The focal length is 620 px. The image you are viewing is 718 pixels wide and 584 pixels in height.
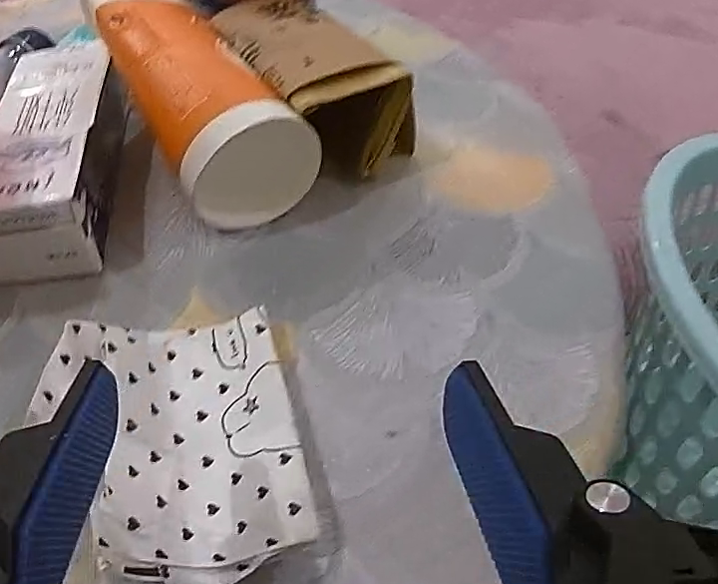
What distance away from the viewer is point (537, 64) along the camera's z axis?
2.556ft

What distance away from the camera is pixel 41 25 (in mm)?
379

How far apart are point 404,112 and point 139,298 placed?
12.6cm

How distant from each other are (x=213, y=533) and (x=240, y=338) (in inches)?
2.47

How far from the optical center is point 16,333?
0.197 metres

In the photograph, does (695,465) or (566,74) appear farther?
(566,74)

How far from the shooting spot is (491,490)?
95mm

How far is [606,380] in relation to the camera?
194mm

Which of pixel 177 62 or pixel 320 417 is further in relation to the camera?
pixel 177 62

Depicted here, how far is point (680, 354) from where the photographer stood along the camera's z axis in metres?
0.248

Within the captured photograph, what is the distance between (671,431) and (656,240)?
3.60 inches

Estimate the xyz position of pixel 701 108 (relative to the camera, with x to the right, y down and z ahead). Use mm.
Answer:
(482, -236, 731)

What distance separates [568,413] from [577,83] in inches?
26.89

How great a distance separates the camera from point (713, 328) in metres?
0.214

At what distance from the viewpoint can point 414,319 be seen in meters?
0.209

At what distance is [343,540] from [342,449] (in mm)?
28

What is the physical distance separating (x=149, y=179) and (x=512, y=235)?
0.157 metres

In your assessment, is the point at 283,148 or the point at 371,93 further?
the point at 371,93

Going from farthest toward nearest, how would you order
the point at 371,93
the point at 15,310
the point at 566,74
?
the point at 566,74 > the point at 371,93 > the point at 15,310

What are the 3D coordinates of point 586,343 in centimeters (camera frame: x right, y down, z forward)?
(7.9, 1.9, 20.4)

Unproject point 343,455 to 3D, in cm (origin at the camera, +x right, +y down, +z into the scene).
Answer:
(-0.4, 4.7, 17.4)

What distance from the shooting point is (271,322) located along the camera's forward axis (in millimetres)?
206

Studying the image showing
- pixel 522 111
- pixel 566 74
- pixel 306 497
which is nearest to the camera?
pixel 306 497
